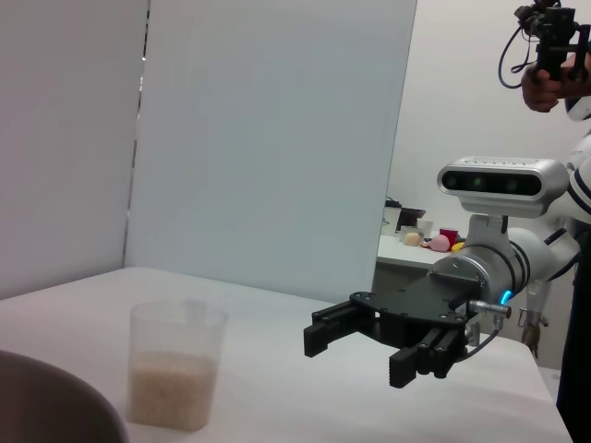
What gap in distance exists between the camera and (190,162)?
865 millimetres

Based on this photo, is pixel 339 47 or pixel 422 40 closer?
pixel 339 47

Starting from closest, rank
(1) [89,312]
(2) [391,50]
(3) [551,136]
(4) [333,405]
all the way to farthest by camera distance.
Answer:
(4) [333,405]
(1) [89,312]
(2) [391,50]
(3) [551,136]

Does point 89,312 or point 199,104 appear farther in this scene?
point 199,104

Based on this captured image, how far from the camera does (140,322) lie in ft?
1.256

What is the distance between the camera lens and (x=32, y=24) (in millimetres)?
641

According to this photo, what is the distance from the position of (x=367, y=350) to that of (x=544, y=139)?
185.3 cm

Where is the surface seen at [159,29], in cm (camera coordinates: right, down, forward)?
(-19.8, -29.8, 86.5)

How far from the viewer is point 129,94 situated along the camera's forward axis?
0.848 meters

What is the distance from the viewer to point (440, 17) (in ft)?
7.419

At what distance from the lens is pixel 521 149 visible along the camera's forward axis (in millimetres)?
2211

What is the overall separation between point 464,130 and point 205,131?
166.0cm

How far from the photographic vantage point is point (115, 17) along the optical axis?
78.8 centimetres

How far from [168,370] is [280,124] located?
51.3 cm

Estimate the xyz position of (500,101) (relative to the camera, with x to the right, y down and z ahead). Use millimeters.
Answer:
(827, -484, 2226)

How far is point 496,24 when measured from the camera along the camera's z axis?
221.7 centimetres

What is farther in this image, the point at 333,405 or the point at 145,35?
the point at 145,35

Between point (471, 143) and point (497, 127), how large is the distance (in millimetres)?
111

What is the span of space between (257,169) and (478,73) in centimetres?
169.0

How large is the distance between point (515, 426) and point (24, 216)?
1.866ft

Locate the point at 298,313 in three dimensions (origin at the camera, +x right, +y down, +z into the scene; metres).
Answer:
(0.013, 0.118, 0.741)

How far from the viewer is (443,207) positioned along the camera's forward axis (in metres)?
2.380

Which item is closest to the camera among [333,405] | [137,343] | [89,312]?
[137,343]
